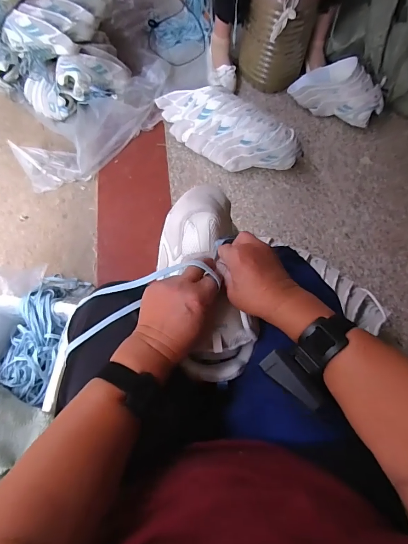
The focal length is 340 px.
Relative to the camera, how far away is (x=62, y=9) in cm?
93.1

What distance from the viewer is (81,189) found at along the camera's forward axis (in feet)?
3.36

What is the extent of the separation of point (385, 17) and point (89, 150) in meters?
0.98

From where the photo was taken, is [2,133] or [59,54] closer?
[59,54]

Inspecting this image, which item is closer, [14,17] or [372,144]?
[14,17]

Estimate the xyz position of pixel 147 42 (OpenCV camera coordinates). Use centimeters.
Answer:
(-19.9, -81.2, 120.6)

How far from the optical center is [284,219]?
987 millimetres

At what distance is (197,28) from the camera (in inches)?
48.36

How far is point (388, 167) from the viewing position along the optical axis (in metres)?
1.08

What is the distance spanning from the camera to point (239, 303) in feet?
1.25

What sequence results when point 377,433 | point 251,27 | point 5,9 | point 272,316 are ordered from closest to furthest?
point 377,433 < point 272,316 < point 5,9 < point 251,27

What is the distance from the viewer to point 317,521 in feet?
0.87

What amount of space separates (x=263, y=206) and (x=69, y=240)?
0.57m

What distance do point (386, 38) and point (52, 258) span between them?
1.21m

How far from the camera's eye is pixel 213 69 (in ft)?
3.74

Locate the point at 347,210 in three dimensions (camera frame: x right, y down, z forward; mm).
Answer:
(424, -183, 1008)

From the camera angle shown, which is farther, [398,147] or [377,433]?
[398,147]

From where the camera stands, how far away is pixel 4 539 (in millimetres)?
220

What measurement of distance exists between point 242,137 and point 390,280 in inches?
21.97

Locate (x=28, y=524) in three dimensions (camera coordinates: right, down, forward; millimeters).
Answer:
(-118, 170, 230)

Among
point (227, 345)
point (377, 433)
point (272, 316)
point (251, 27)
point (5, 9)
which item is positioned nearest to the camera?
point (377, 433)

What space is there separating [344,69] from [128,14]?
0.81 metres

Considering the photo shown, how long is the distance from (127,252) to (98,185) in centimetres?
24.1
